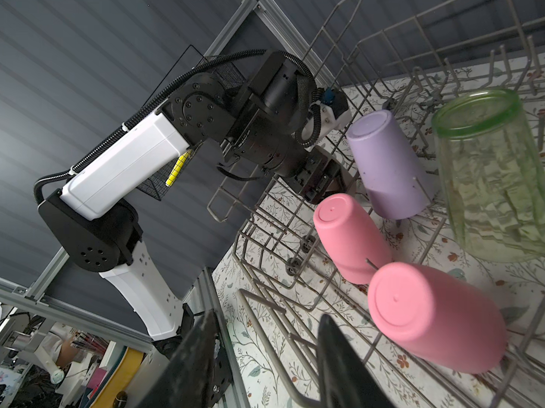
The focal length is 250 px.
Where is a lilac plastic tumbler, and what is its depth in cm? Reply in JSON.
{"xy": [394, 176], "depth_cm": 31.7}
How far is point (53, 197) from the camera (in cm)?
32.0
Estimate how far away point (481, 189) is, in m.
0.213
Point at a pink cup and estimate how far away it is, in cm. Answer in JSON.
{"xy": [431, 312], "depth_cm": 18.4}
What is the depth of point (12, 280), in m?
0.669
